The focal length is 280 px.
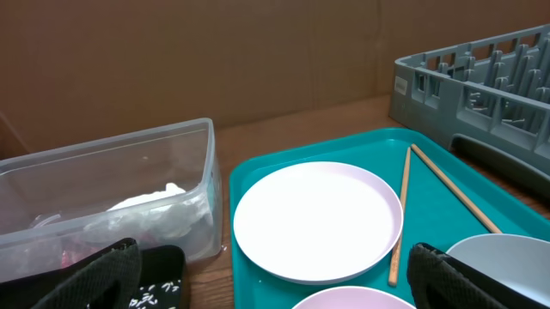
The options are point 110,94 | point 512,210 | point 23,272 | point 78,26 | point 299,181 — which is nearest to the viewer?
point 23,272

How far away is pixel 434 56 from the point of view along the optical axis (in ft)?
1.673

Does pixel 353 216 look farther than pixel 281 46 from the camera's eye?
No

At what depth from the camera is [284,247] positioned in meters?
0.299

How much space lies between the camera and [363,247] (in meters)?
0.282

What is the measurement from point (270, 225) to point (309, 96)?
0.358 m

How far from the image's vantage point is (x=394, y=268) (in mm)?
254

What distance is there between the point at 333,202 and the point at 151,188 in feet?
0.922

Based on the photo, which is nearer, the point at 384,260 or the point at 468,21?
the point at 384,260

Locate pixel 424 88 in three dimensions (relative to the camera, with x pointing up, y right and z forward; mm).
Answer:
(105, 234, 437)

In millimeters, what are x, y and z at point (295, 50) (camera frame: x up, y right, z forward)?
(210, 38, 555)

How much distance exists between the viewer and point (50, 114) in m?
0.572

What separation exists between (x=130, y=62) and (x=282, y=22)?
11.85 inches

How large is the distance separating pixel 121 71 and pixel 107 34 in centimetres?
6.8

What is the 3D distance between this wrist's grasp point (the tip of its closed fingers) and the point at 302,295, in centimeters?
18.7

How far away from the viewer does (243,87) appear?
580mm

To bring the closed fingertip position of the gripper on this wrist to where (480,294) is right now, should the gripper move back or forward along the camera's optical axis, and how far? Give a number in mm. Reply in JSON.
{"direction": "back", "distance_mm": 32}

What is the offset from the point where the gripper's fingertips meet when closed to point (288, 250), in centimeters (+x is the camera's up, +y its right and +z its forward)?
(-6.6, 1.4, 19.9)

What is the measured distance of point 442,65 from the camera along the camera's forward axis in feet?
1.689

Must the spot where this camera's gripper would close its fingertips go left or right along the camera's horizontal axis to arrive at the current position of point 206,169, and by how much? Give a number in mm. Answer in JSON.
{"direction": "left", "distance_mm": 70}

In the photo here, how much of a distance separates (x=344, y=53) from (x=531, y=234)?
1.418 ft

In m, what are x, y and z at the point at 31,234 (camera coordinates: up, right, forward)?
(-0.070, -0.217, 0.245)

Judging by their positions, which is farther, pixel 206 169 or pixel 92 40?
pixel 92 40

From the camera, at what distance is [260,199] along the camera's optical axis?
358mm

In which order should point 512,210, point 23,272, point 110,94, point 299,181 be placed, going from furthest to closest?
point 110,94 > point 299,181 > point 512,210 > point 23,272

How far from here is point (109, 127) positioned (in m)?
0.596

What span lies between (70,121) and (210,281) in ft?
1.682
